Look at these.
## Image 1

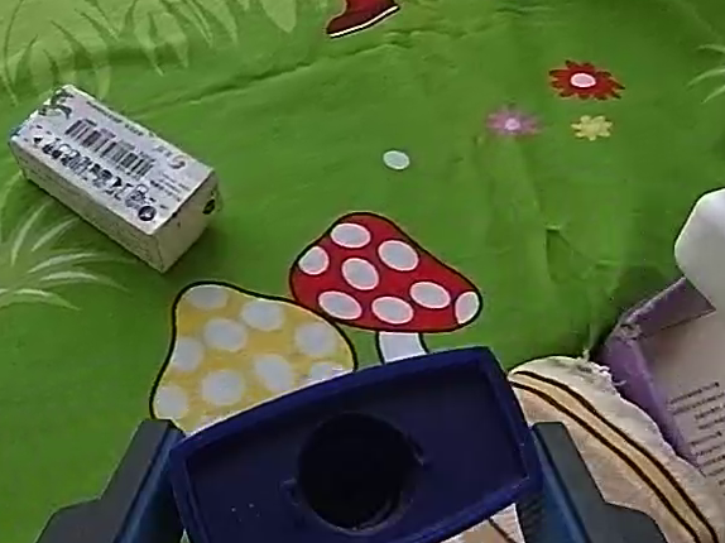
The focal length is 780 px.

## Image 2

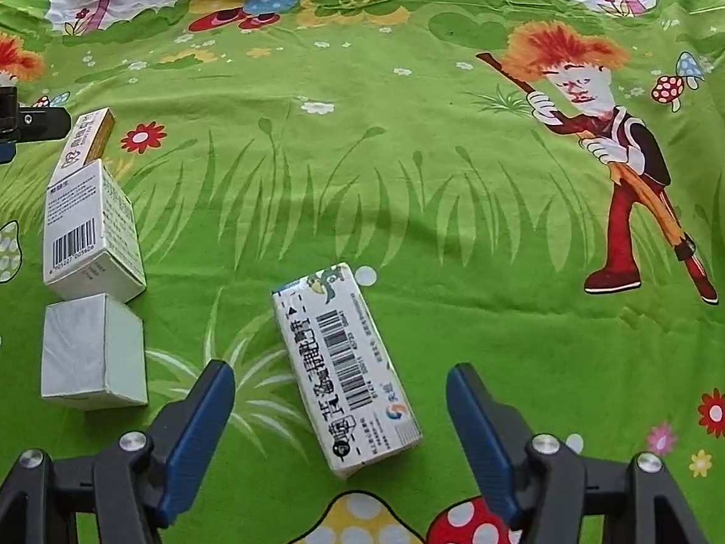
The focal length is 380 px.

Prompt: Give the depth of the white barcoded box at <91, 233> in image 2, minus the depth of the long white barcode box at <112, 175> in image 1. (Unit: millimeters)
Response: -103 mm

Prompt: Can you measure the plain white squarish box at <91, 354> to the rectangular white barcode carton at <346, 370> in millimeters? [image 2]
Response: 101 mm

